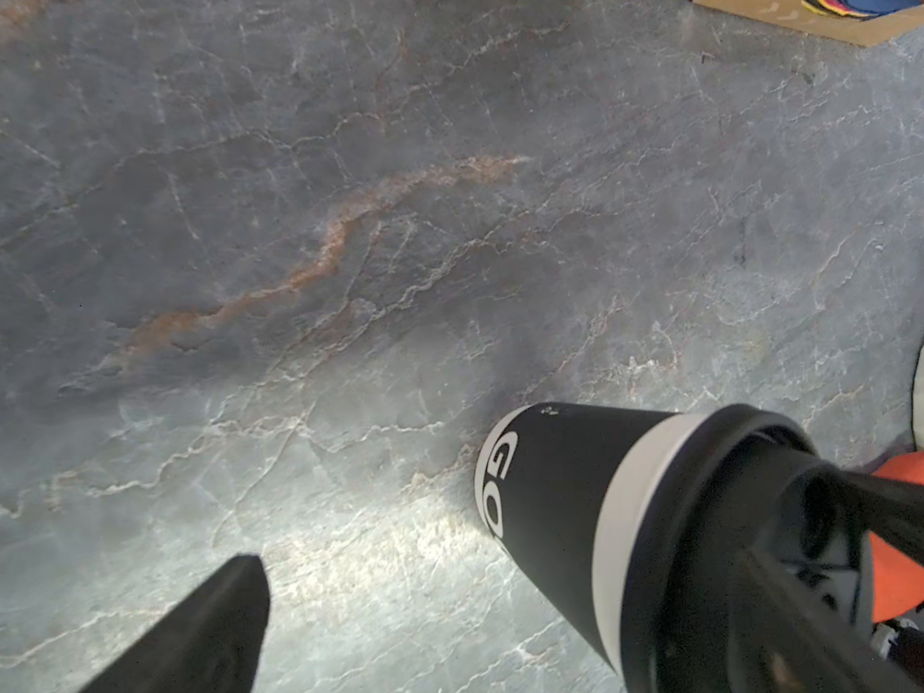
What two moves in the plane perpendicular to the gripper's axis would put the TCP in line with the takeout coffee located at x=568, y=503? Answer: 2.6 centimeters to the right, 3.1 centimeters down
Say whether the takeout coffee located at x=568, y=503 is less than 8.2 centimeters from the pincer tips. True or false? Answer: true
